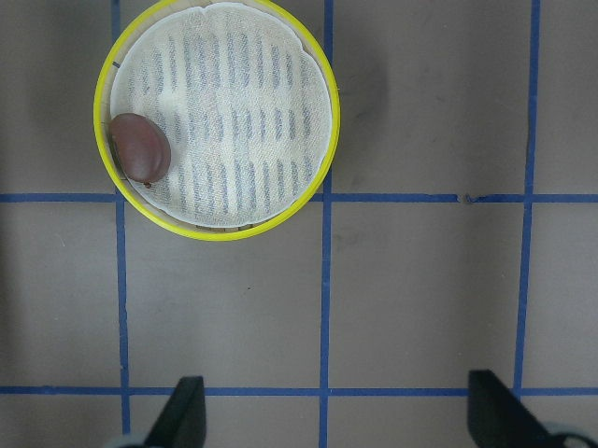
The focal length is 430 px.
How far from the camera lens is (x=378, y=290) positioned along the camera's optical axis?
0.52m

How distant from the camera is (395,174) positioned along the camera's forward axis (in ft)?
1.66

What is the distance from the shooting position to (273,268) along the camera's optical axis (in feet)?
1.70

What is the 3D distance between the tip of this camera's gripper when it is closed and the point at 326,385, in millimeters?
397

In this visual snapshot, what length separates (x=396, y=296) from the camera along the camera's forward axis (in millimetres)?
520

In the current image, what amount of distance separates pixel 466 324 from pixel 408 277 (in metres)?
0.09

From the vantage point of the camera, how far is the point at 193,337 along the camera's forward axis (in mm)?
525

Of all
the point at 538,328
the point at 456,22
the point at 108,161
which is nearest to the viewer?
the point at 108,161

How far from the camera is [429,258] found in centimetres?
51.5

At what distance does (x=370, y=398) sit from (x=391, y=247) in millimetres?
189

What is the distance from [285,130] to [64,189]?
281 mm

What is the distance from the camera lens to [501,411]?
0.12m

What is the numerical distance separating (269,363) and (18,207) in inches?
13.90

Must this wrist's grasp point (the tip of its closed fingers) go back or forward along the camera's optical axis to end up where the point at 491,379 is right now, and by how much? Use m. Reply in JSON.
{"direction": "back", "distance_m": 0.025}

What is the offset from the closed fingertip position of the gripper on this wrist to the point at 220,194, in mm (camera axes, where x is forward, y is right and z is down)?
(269, -95, -86)

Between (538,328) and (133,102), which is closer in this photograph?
(133,102)

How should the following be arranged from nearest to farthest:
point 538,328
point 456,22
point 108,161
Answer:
point 108,161 → point 456,22 → point 538,328

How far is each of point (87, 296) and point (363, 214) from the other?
1.137 feet

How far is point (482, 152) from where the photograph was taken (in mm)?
503

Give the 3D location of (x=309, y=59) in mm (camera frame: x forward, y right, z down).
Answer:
(398, 5, -150)

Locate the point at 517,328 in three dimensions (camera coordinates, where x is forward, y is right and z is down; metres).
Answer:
(0.524, 0.258, 0.130)

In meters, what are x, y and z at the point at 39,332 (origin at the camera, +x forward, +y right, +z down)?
(0.524, -0.323, 0.136)

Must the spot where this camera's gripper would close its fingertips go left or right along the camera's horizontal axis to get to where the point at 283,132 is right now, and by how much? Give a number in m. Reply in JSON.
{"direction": "left", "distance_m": 0.032}

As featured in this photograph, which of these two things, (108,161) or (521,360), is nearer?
(108,161)

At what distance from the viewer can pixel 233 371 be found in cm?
52.9

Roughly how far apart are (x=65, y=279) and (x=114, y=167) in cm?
19.3

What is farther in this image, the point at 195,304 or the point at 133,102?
the point at 195,304
